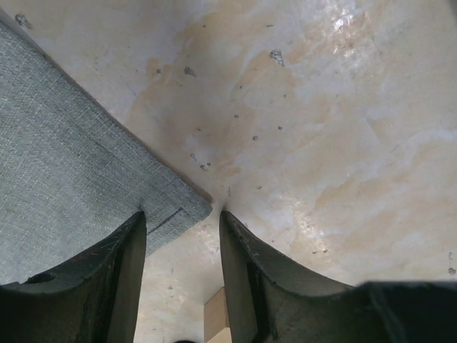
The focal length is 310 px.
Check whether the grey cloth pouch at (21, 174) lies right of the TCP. No
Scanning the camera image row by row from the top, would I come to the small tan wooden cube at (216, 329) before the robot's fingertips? No.
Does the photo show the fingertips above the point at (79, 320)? Yes.
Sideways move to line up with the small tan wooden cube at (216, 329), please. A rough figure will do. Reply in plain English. The left-right offset of the small tan wooden cube at (216, 329) with respect to the end effector is 19 mm right.
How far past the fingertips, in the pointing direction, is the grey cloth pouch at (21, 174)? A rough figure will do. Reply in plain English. Along where the gripper points, the separation between its tips and the grey cloth pouch at (21, 174) is 9 mm.
